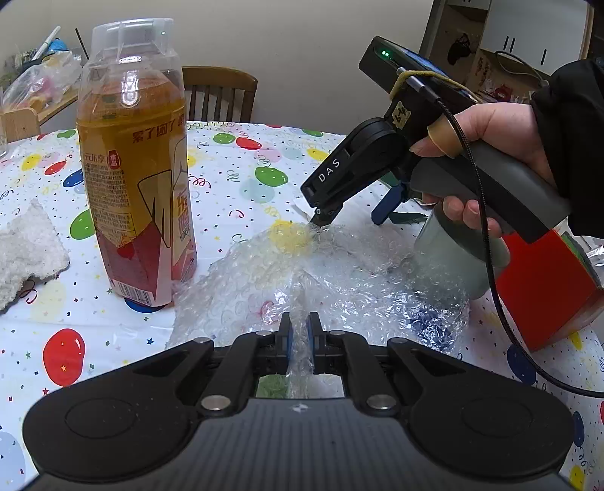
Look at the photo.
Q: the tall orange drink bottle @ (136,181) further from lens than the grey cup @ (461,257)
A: No.
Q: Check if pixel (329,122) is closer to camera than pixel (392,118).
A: No.
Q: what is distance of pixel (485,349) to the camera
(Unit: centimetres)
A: 20.5 cm.
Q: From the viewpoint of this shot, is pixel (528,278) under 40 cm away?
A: Yes.
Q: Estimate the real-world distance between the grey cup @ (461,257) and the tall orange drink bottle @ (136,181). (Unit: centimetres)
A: 21.4 cm.
